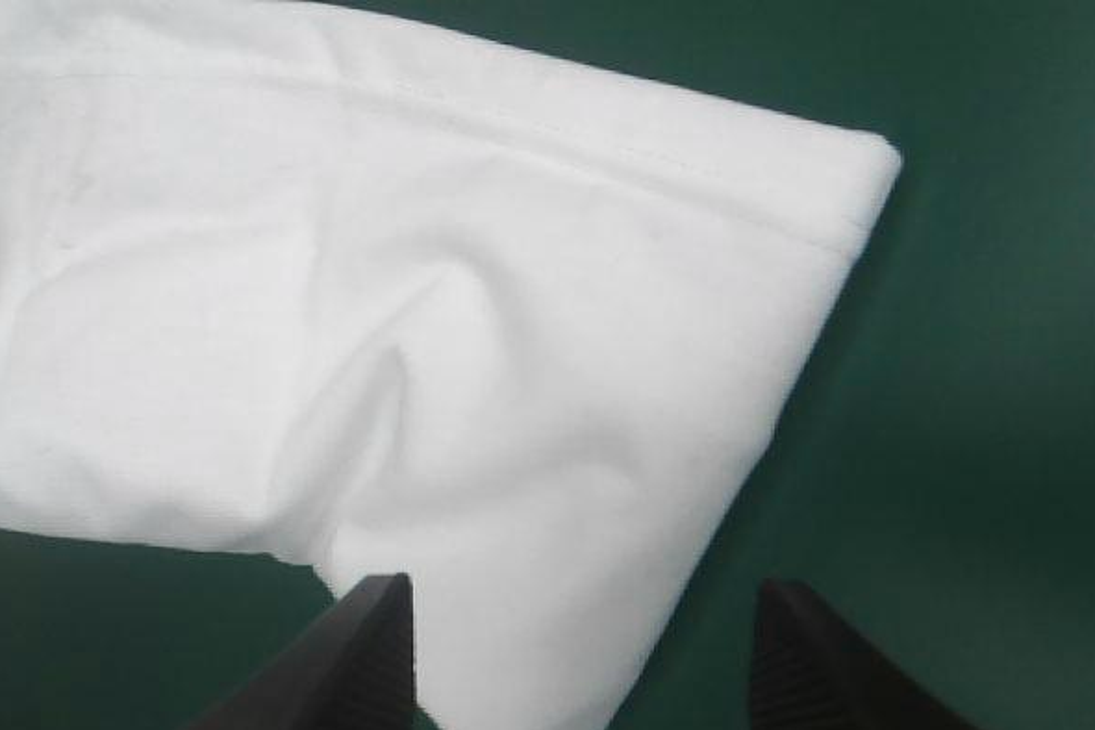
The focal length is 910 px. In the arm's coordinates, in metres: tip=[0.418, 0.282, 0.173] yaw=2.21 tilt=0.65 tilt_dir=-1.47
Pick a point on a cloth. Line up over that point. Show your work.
Cloth: pixel (506, 351)
Where the gripper would land: (795, 543)
Gap right in the image ≈ -0.072 m
Gap up in the image ≈ 0.039 m
Image right, in the arm's axes = (cos(yaw), sin(yaw)) = (cos(2.21), sin(2.21)) = (-0.597, 0.803)
Image up, in the arm's axes = (-sin(yaw), cos(yaw)) = (-0.803, -0.597)
Move = gap right * image right + gap up * image up = -0.072 * (-0.597, 0.803) + 0.039 * (-0.803, -0.597) = (0.012, -0.081) m
Goal = tip + move = (0.418, 0.282) + (0.012, -0.081) = (0.430, 0.201) m
Distance to move = sqrt(0.012^2 + (-0.081)^2) = 0.082 m
Lined up before the move (within 0.02 m)? 0.082 >= 0.02, so no
